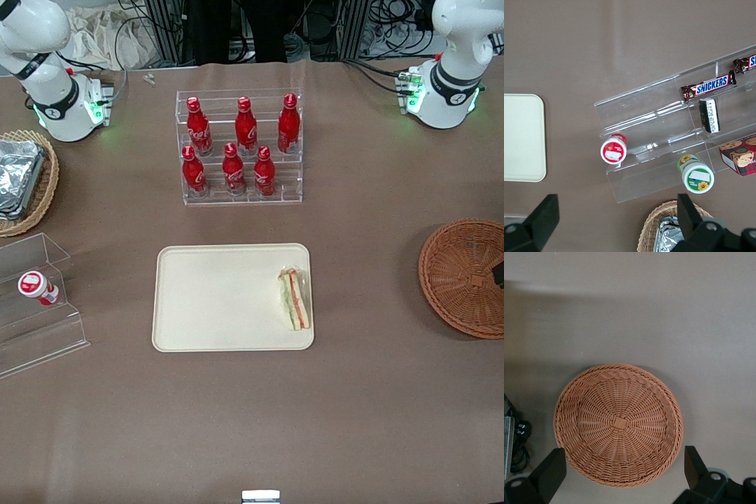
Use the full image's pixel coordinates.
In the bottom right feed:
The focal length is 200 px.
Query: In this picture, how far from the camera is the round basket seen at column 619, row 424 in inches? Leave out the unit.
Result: 19.4
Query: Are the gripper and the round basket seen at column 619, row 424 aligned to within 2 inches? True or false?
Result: False.
